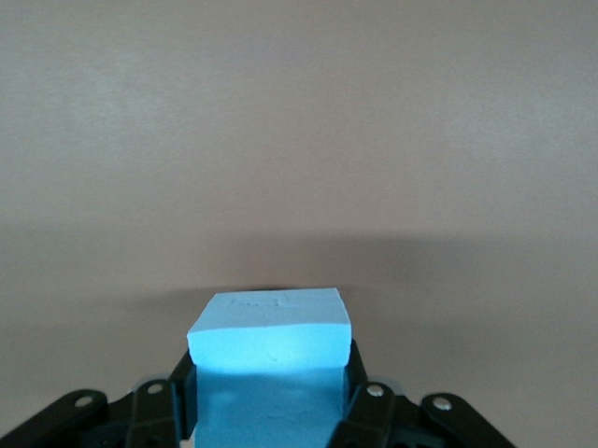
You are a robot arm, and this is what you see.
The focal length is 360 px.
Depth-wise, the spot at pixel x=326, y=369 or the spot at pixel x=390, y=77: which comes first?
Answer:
spot at pixel x=326, y=369
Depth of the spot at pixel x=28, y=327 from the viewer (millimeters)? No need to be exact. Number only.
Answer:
203
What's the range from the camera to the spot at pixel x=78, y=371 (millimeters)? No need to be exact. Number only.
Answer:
208
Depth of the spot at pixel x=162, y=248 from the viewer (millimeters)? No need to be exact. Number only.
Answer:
204
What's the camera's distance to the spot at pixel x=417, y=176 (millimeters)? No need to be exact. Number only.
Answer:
211
